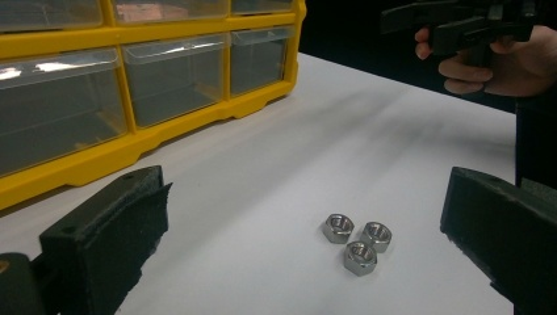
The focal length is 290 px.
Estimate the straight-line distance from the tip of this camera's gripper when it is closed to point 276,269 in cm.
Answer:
11.2

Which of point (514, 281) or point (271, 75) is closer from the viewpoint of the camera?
point (514, 281)

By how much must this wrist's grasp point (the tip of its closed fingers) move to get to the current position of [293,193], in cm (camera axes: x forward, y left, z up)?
(15.4, -0.4, -2.6)

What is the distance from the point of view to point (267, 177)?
0.921 ft

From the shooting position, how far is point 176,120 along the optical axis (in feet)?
0.997

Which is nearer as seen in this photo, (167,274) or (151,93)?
(167,274)

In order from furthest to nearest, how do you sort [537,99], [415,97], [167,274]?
[415,97] > [537,99] > [167,274]

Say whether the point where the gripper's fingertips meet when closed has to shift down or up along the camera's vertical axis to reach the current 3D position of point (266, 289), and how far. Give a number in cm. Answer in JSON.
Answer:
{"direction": "down", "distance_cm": 7.9}

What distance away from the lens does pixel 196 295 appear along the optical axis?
0.178m

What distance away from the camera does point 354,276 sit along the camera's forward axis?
0.665 ft

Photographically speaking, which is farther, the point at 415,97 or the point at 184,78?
the point at 415,97

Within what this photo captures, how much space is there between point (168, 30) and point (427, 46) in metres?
0.281

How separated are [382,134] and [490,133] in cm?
18.1

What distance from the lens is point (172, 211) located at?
23.1 centimetres

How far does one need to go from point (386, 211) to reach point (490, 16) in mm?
192

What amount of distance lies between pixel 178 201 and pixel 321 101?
0.287 m

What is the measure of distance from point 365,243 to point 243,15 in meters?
0.268

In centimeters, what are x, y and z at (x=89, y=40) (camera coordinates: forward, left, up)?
(20.6, 13.7, 8.6)

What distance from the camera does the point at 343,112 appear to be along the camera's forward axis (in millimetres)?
426

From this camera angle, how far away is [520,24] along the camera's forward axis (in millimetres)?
235

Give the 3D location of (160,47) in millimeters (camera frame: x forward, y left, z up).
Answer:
(248, 103, 96)

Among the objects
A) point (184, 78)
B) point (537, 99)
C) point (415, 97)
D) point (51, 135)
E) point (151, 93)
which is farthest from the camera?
point (415, 97)

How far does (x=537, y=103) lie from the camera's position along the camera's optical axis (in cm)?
32.8

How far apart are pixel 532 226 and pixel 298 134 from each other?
0.984 ft

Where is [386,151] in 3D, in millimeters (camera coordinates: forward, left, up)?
(350, -133, 7)

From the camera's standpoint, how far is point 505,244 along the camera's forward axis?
0.228ft

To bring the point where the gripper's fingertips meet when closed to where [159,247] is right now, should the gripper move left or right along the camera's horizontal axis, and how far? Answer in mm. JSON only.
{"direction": "left", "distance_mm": 94}
